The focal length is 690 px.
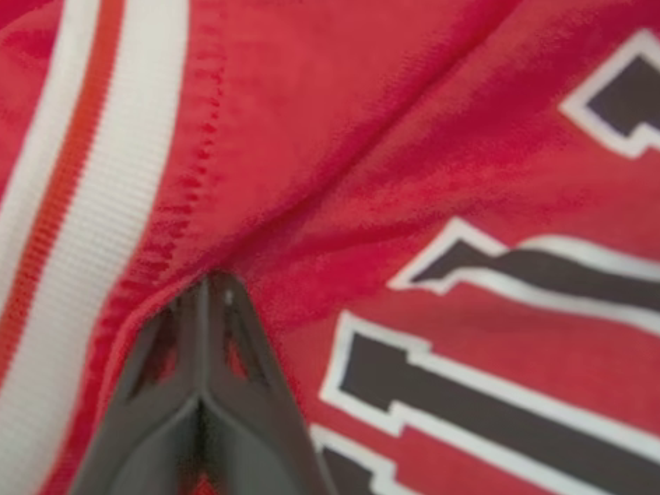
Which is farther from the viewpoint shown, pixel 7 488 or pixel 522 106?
pixel 522 106

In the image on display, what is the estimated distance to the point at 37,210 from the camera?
80 millimetres

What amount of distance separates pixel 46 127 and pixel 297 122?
3.4 centimetres

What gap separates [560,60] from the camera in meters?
0.101

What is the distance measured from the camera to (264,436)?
7.1 centimetres

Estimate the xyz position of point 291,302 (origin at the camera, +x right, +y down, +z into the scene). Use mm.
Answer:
(-5, 8, 98)

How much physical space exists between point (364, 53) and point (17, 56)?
2.28 inches

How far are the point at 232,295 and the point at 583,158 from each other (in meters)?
0.049

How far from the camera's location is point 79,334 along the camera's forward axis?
0.083m

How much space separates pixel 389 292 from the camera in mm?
97

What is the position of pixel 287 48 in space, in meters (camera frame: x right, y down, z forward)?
(-0.006, -0.028, 0.097)

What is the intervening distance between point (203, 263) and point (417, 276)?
2.9cm

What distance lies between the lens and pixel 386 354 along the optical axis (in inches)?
3.63

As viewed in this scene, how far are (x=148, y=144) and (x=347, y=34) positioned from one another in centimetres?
3.2

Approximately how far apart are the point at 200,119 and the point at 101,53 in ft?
0.052

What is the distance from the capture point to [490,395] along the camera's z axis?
3.42 inches

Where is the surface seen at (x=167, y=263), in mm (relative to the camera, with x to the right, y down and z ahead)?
(-21, 2, 87)

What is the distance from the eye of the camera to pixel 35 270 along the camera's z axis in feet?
0.261

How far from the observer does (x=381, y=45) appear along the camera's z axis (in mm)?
98
